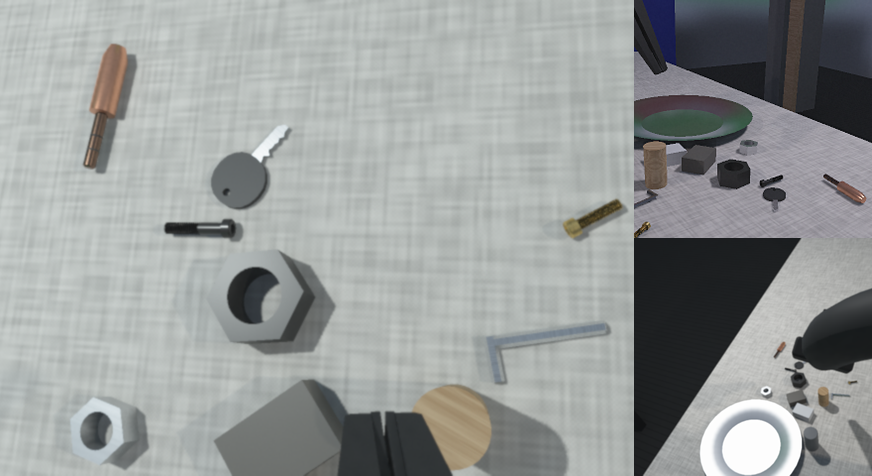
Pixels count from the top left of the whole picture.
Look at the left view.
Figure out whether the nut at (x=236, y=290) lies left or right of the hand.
left

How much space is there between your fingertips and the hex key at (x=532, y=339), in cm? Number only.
14.4

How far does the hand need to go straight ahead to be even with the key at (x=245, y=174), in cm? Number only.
18.6

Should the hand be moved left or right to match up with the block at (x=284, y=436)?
left

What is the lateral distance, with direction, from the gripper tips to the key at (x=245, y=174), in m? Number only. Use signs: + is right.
-0.049

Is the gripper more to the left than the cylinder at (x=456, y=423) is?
Yep

